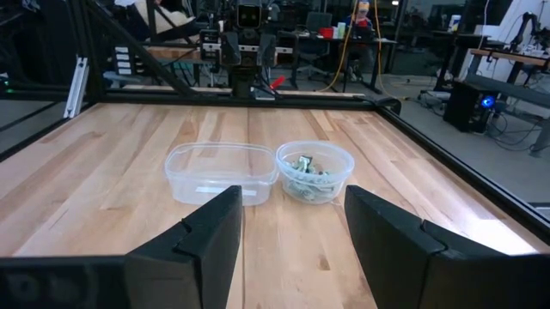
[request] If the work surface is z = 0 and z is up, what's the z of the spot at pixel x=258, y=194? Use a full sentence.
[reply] The spot at pixel x=258, y=194 is 0.7 in above the work surface.
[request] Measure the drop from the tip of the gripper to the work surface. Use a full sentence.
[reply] To bring its tips level with the work surface, the hand must descend 6.4 in.
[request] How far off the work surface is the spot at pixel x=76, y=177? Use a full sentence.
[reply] Measured up from the work surface, the spot at pixel x=76, y=177 is at 0.0 in.
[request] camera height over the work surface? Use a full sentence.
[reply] The camera is 9.0 in above the work surface.
